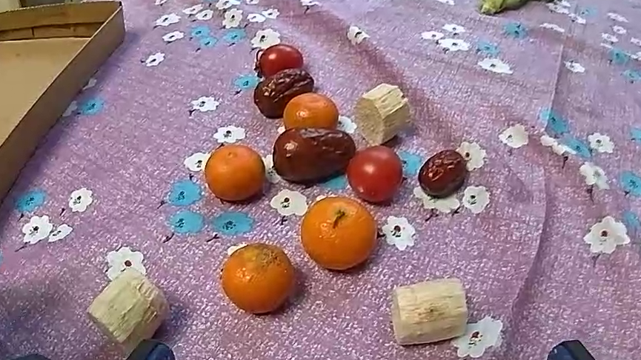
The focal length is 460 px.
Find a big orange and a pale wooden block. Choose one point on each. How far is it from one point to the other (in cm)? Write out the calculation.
Big orange: at (338, 232), depth ≈ 21.0 cm
Pale wooden block: at (127, 310), depth ≈ 17.4 cm
Gap in the image plane ≈ 9.5 cm
Depth gap = 21.0 − 17.4 = 3.6 cm
Total distance = √(gap in the image plane² + depth gap²) = √(9.5² + 3.6²) = 10.2 cm
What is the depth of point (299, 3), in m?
0.393
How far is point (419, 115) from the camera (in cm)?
29.7
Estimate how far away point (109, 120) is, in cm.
30.2
